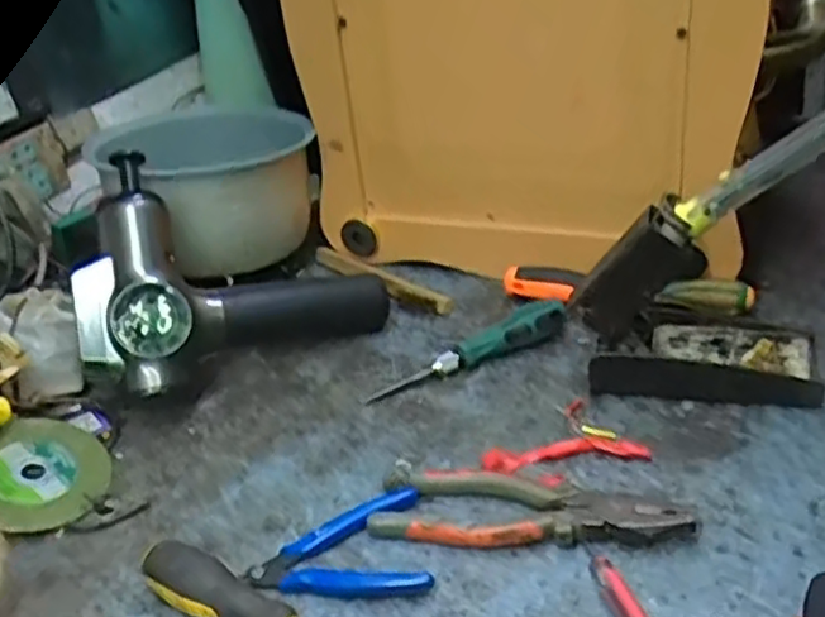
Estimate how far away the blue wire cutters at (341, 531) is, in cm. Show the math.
Edge pixels: (244, 577), (420, 495)
True size ≈ 12.0 cm
Size in the image = √((420 − 244)² + (577 − 495)²) = 194 px
Focal length ≈ 840 px
Distance from the camera = focal length × true size ÷ size in the image = 840 × 12.0 ÷ 194 = 52.0 cm
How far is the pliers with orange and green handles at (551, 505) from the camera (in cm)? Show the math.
Edge pixels: (387, 488), (694, 511)
True size ≈ 19.2 cm
Size in the image = √((694 − 387)² + (511 − 488)²) = 308 px
Distance from the camera = focal length × true size ÷ size in the image = 840 × 19.2 ÷ 308 = 52.4 cm
